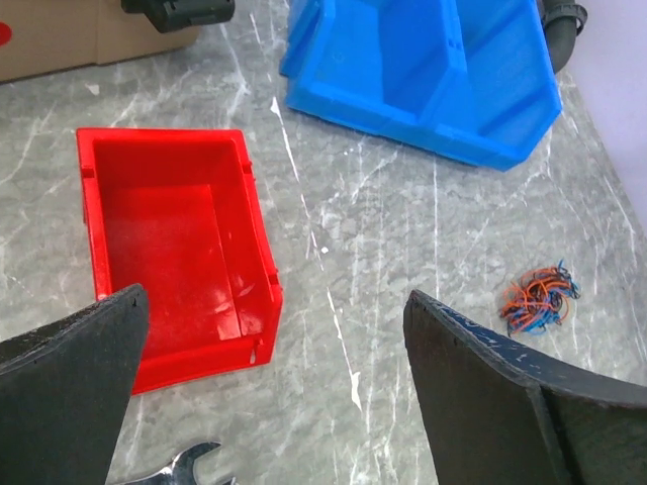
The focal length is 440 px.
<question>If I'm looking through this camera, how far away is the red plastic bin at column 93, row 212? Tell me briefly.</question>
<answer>Close to 271 mm.</answer>
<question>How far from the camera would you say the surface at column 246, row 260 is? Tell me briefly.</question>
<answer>About 341 mm from the camera.</answer>
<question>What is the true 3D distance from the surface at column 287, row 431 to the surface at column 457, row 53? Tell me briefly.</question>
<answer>Around 399 mm.</answer>
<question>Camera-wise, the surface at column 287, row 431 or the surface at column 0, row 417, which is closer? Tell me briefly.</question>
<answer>Closer: the surface at column 0, row 417</answer>
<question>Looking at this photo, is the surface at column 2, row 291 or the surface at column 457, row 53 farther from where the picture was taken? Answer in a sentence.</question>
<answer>The surface at column 457, row 53 is the farther one.</answer>
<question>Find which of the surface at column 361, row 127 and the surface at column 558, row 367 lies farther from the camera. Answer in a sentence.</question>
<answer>The farther one is the surface at column 361, row 127.</answer>
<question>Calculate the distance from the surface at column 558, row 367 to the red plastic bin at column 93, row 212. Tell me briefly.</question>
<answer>About 271 mm, straight-line.</answer>
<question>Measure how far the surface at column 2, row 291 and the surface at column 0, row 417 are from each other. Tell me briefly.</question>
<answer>About 286 mm.</answer>
